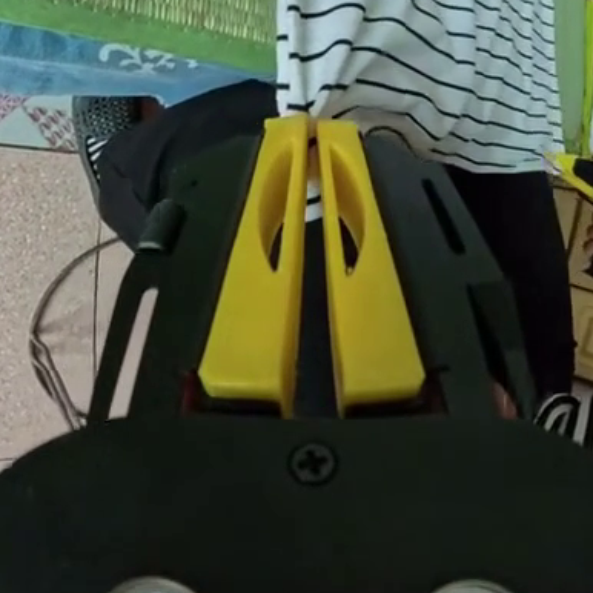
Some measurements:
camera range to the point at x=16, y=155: 27.0 inches
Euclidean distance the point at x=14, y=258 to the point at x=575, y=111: 49.0 inches
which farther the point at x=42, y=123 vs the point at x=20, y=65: The point at x=42, y=123
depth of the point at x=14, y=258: 30.4 inches
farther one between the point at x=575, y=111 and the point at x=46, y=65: The point at x=575, y=111
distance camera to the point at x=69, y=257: 33.0 inches
